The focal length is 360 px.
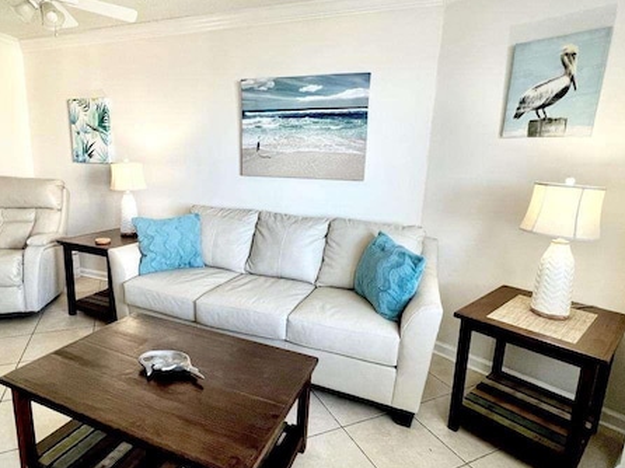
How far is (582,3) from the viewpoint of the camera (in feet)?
6.16

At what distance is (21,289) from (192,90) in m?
1.99

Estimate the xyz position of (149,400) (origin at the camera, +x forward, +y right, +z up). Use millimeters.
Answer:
(1168, -555, -559)

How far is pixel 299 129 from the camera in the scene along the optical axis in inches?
105

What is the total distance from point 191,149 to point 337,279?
1.70 metres

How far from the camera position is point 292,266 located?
241cm

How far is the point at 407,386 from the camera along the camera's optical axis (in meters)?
1.74

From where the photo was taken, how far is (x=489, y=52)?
7.10ft

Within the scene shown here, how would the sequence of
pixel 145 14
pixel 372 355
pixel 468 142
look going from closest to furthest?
1. pixel 372 355
2. pixel 468 142
3. pixel 145 14

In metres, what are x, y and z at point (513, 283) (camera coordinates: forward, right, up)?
(2.21, 1.14, -0.29)

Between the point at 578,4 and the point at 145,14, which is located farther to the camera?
the point at 145,14

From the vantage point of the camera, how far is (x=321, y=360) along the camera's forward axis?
73.9 inches

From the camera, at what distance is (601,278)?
1930 mm

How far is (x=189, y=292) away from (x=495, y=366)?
1803 millimetres

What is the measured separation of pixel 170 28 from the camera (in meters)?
2.86

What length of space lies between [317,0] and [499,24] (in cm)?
115

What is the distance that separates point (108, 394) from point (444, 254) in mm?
2053

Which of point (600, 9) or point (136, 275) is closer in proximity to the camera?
point (600, 9)

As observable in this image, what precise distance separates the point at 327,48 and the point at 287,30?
337 mm

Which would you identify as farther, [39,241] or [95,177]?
[95,177]

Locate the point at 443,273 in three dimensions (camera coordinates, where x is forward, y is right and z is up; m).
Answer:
(2.48, 0.85, -0.26)

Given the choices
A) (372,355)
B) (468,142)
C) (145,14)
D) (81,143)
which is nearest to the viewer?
(372,355)

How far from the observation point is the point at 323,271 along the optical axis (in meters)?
2.38
